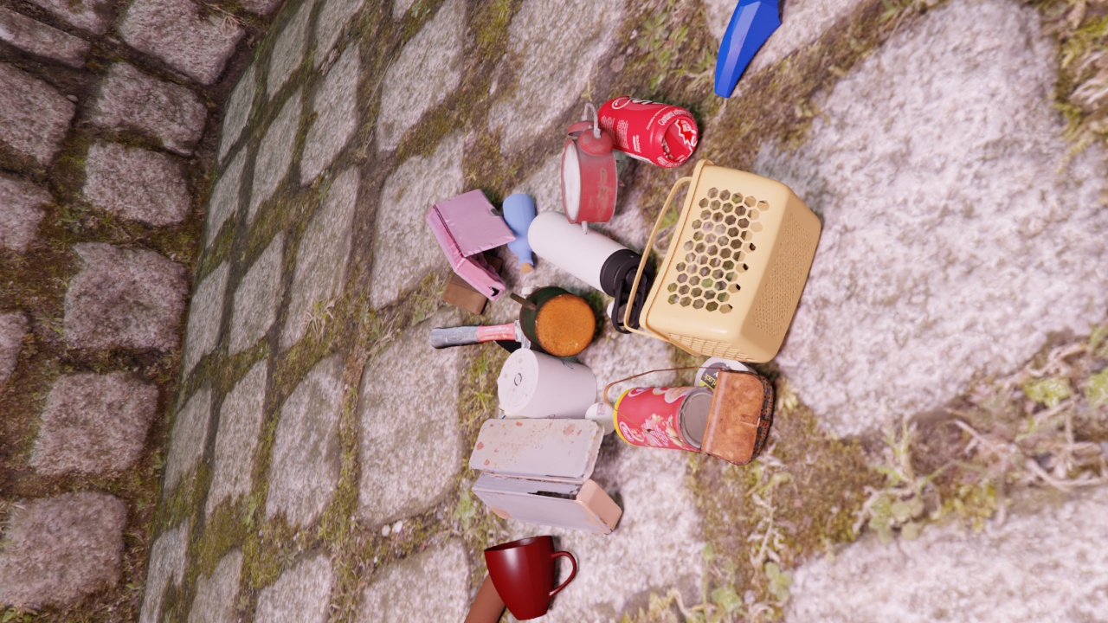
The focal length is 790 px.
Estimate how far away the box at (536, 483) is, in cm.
98.7
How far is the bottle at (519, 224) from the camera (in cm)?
120.8
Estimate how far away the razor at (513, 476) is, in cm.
110.8
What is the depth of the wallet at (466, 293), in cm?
131.5
